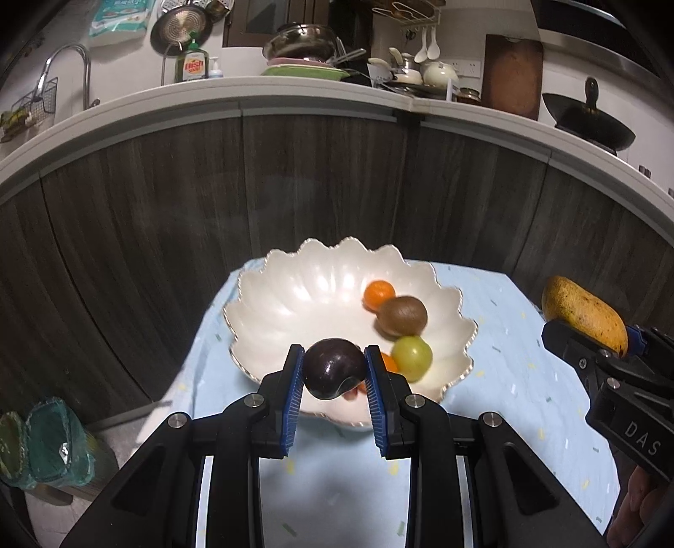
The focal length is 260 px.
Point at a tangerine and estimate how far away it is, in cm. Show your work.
Position in the image: (379, 293)
Opposite edges: (363, 305), (390, 283)
Apparent size = sqrt((390 - 363)^2 + (305 - 283)^2) = 35 px
Physical size ≈ 4.8 cm
Distance = focal length * physical size / apparent size = 260 * 4.8 / 35 = 35.7 cm
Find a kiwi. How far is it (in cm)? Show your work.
Position in the image: (402, 316)
Opposite edges: (376, 319), (427, 314)
Apparent size = sqrt((427 - 376)^2 + (319 - 314)^2) = 51 px
Physical size ≈ 6.3 cm
Distance = focal length * physical size / apparent size = 260 * 6.3 / 51 = 32.1 cm
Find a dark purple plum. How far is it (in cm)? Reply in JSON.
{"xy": [333, 368], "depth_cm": 10.3}
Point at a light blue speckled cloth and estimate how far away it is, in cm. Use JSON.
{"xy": [517, 380], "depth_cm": 26.9}
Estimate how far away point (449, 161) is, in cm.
53.0
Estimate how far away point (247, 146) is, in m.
0.406
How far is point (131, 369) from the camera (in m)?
0.470
